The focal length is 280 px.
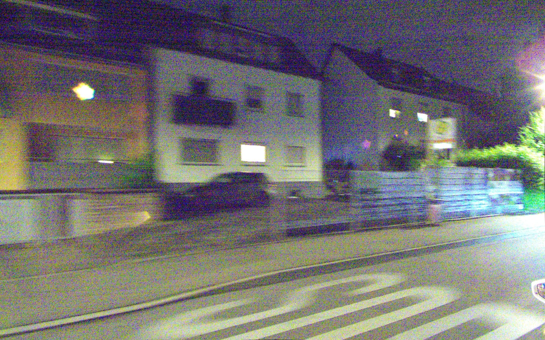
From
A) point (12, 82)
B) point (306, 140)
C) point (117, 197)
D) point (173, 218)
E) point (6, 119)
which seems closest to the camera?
point (117, 197)

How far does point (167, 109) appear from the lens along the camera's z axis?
13.0 meters

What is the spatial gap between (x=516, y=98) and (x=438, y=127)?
1873 cm

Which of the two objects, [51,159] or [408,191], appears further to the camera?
[51,159]

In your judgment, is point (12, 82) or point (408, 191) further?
point (12, 82)

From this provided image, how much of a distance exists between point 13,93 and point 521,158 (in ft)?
71.0

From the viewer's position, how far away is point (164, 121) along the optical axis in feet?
42.6

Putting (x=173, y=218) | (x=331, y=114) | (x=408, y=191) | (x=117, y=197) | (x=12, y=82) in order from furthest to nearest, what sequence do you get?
1. (x=331, y=114)
2. (x=12, y=82)
3. (x=408, y=191)
4. (x=173, y=218)
5. (x=117, y=197)

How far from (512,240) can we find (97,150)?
16.0 m

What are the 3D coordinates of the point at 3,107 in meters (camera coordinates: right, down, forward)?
(-10.40, -2.37, 10.73)

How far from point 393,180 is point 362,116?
13.0m

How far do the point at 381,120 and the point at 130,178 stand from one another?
1710 cm

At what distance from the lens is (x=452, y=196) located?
1052 cm

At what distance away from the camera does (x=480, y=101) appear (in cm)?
3035

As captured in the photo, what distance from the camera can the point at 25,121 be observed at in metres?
11.4

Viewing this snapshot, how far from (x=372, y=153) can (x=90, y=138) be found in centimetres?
1717

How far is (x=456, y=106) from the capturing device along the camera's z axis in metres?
24.5

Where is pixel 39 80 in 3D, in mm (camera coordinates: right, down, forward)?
(-9737, -3628, 11549)

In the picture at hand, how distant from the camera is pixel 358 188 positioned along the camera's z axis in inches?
322

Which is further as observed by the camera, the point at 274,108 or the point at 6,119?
the point at 274,108

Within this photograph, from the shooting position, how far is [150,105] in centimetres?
1263

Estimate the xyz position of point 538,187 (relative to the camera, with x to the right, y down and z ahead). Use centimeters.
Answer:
(1281, 70, 1356)

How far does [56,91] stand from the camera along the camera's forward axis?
11590mm
